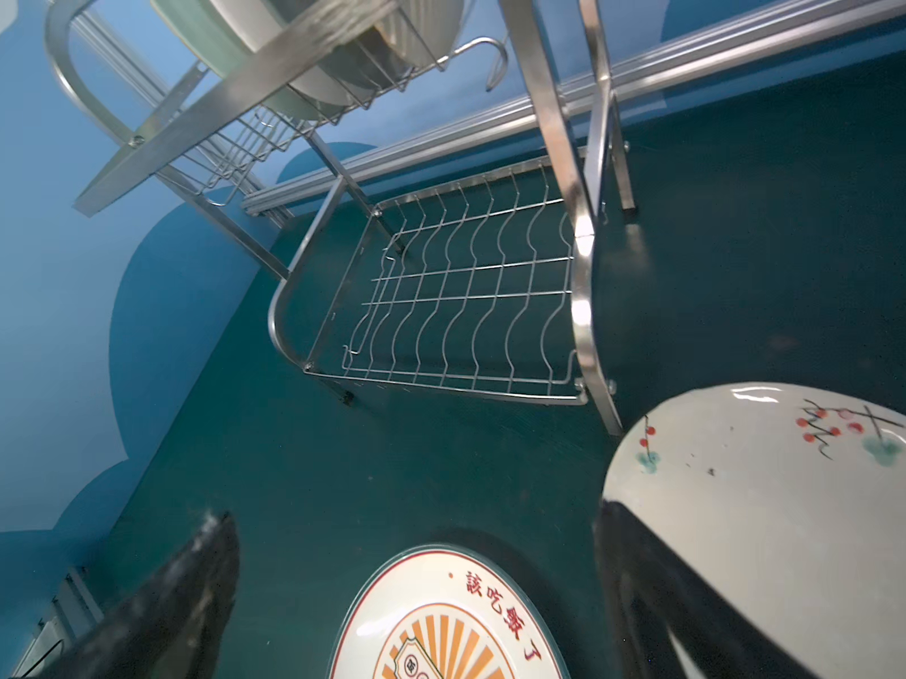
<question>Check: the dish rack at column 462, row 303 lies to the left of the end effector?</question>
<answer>no</answer>
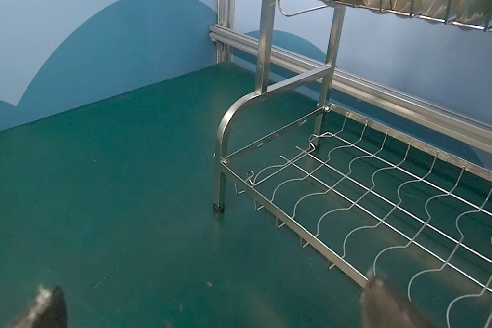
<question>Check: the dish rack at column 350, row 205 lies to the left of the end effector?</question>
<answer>no</answer>
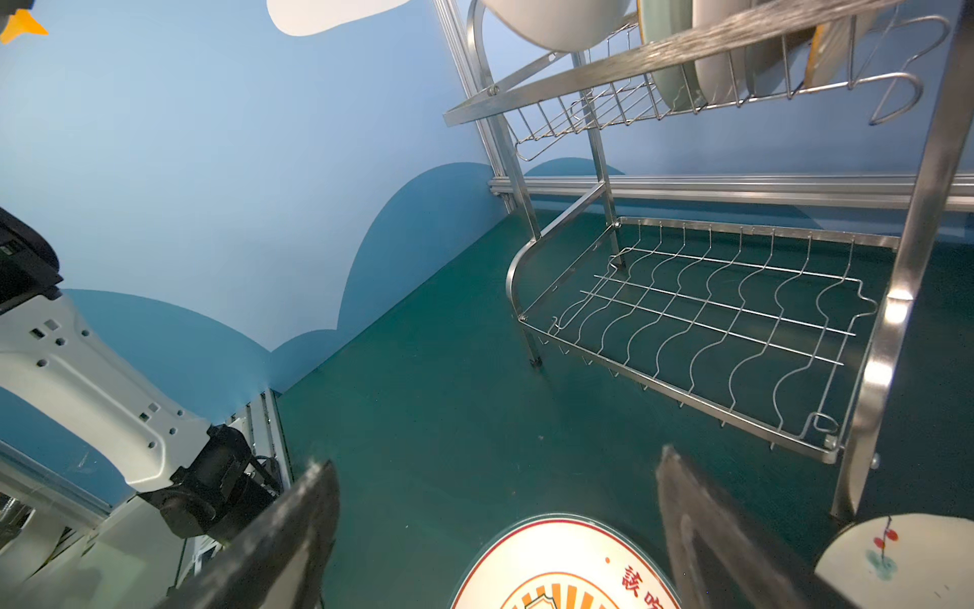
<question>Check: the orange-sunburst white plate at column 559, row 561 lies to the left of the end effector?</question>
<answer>no</answer>
